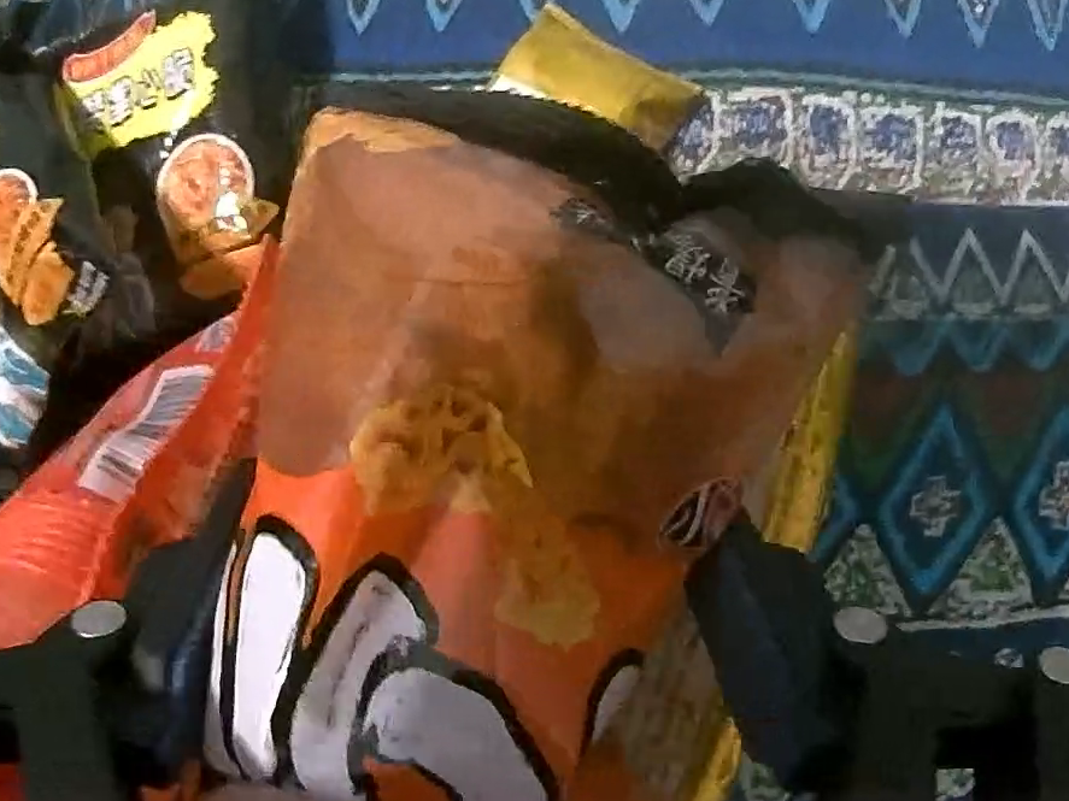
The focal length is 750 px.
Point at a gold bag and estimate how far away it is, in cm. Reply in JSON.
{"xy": [595, 84], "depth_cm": 15.0}
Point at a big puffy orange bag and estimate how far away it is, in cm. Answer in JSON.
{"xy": [511, 452], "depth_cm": 7.5}
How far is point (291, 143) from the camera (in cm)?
16.7
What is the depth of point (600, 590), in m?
0.078
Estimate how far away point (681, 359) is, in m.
0.078
